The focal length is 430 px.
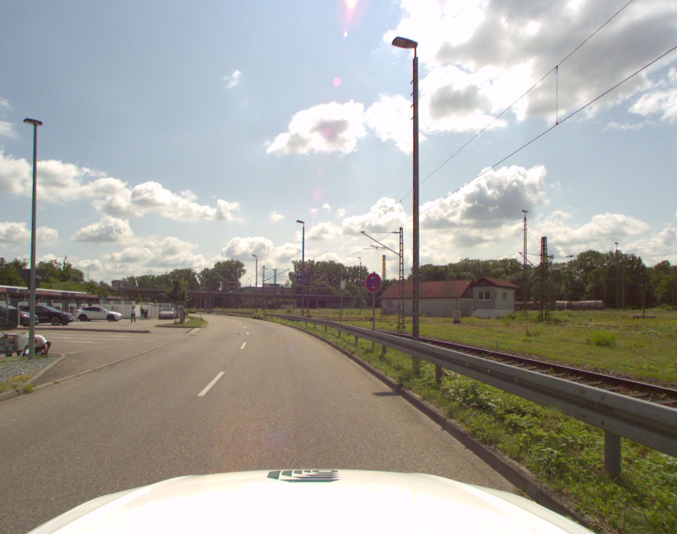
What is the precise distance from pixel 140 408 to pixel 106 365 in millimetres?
6184

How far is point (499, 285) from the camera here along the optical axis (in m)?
66.7

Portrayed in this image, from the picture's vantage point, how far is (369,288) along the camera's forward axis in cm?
1356

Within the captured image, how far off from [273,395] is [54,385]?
5.18 m

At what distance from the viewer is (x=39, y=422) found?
563 centimetres

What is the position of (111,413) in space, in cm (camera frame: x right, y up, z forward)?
(-345, -219, 608)

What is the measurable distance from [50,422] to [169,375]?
4.34 m

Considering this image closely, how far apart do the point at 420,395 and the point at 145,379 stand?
626cm

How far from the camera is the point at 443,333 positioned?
27642 millimetres

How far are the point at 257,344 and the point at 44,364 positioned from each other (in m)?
8.53

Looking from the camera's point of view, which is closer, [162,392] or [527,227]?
[162,392]

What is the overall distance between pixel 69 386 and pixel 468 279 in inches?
2944

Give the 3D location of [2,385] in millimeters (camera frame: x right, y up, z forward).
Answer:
(-6776, -2345, 7899)

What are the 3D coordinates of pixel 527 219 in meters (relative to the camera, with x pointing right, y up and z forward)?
(20.72, 5.01, 51.34)

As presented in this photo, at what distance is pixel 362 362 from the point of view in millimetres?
11157

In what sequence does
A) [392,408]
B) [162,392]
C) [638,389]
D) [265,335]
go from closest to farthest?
[392,408] → [162,392] → [638,389] → [265,335]

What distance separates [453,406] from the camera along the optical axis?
573 centimetres

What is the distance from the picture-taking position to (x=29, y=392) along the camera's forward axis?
769 centimetres

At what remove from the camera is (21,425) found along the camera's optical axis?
5.47 m

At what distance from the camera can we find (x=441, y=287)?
79.3 meters

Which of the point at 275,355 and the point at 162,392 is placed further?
the point at 275,355

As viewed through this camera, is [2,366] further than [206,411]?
Yes

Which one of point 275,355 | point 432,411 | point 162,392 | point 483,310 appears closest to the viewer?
point 432,411
